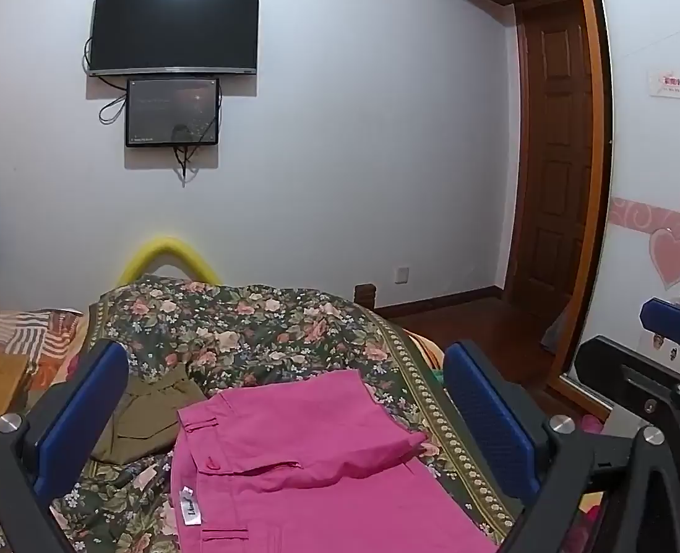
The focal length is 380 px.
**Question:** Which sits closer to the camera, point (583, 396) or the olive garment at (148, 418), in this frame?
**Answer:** The olive garment at (148, 418)

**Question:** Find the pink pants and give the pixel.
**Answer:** (315, 505)

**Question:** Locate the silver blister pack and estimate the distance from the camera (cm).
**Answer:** I don't see a silver blister pack.

